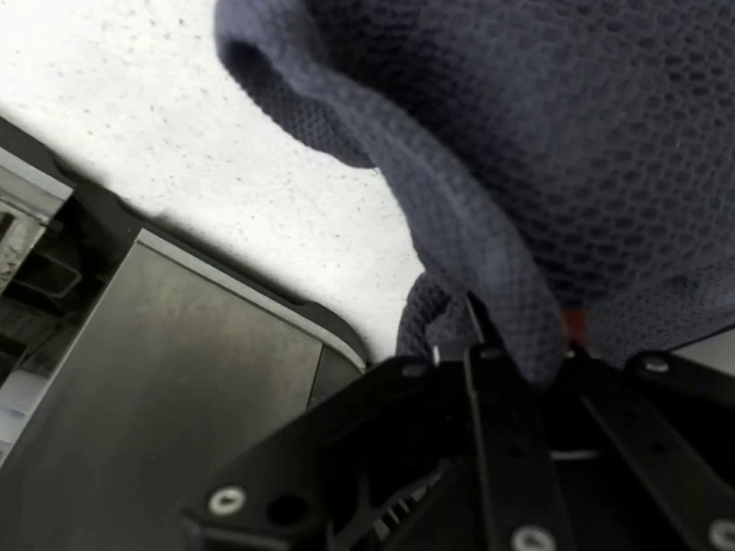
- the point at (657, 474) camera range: 0.080 m.
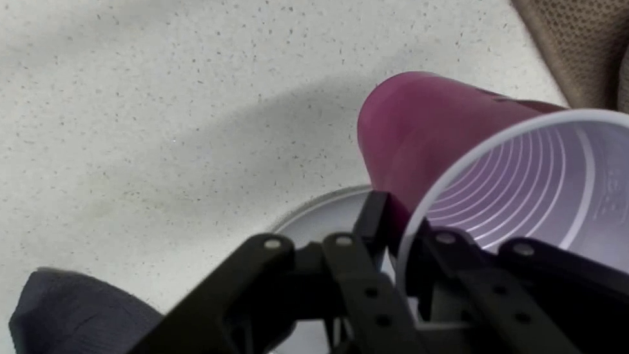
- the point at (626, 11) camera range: 0.307 m.
